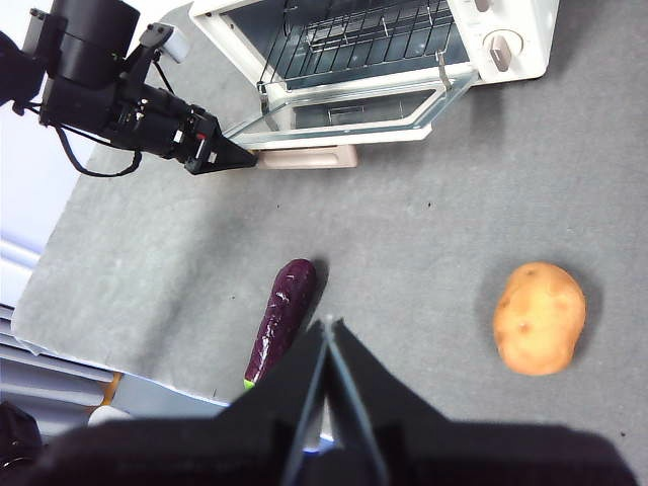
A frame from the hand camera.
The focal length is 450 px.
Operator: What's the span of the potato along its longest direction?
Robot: 9.1 centimetres
